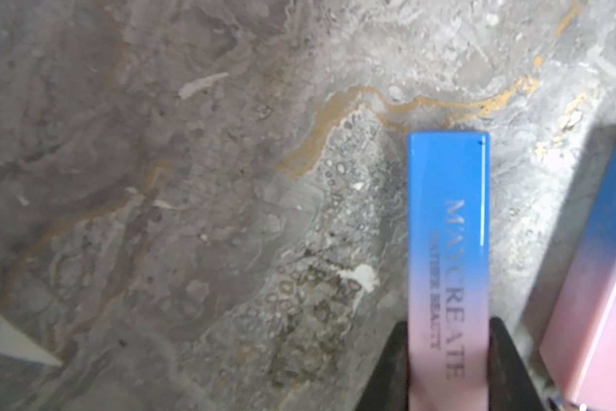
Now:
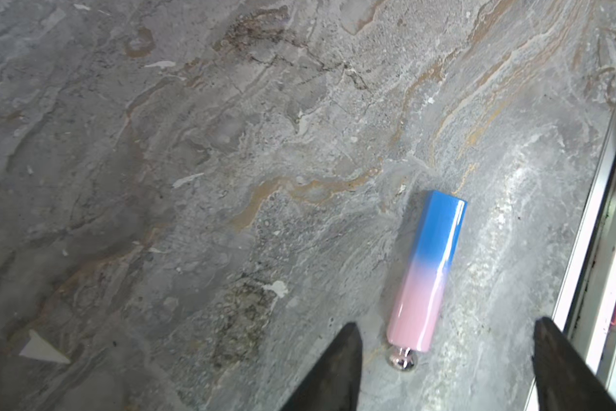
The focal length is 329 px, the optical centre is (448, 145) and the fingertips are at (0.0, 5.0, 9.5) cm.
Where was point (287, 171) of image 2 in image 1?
[373, 76]
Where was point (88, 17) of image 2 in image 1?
out of view
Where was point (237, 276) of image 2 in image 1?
[298, 254]
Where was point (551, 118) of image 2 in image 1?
out of view
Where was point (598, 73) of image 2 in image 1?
out of view
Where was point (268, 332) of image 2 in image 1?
[350, 342]
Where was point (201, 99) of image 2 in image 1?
out of view
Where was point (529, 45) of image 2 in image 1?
out of view
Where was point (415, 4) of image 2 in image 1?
out of view
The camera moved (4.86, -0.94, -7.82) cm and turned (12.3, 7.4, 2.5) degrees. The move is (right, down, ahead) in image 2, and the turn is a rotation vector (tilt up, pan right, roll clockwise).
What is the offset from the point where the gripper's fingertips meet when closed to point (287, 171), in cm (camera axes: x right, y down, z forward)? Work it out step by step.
In image 1: (373, 76)
Lens distortion: small
Without the rotation = (373, 76) rotated by (-12.3, -7.4, -2.5) degrees = (327, 151)
Disparity in x = 327 − 287 = 40 px
Pixels from centre = 327 − 448 = -121 px
Depth = (focal length × move right − pixels from centre × move ahead) ÷ disparity = (329 × 4.86 − (-121) × (-7.82)) ÷ 40 = (1598.94 − 946.22) ÷ 40 = 652.72 ÷ 40 = 16.3 cm
Right of the camera = (x − centre x) × depth ÷ focal length = (287 − 448) × 16.3 ÷ 329 = -8.0 cm
Down from the camera = (y − centre y) × depth ÷ focal length = (171 − 145) × 16.3 ÷ 329 = 1.3 cm
Offset = (right, down, depth) − fingertips = (-8.0, 1.3, 16.3) − (0.0, 5.0, 9.5) = (-8.0, -3.7, 6.8) cm
Is that point where the fingertips would close? no
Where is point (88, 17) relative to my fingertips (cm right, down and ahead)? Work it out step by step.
In image 1: out of view, so can't triangulate
Depth by eye ≈ 15.4 cm
Right of the camera ≈ -16.9 cm
Down from the camera ≈ -5.7 cm
Offset = (right, down, depth) − fingertips = (-16.9, -5.7, 15.4) − (0.0, 5.0, 9.5) = (-16.9, -10.7, 5.9) cm
Is that point where the fingertips would close? no
